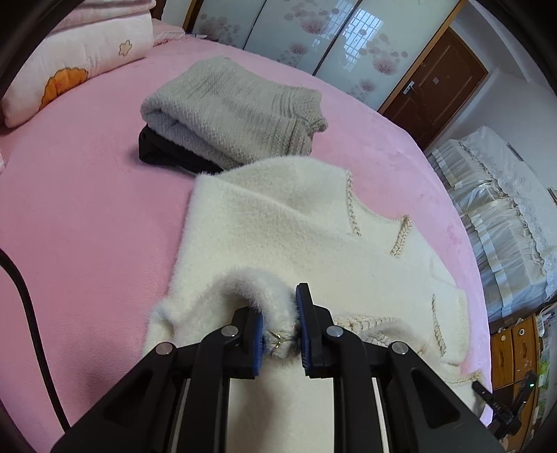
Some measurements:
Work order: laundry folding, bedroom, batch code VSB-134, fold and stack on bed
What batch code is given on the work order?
VSB-134
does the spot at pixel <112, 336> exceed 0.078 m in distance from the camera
yes
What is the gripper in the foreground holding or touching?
Cream-coloured fabric
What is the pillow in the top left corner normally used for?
Resting the head on
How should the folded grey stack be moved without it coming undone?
Support it from underneath and keep it level
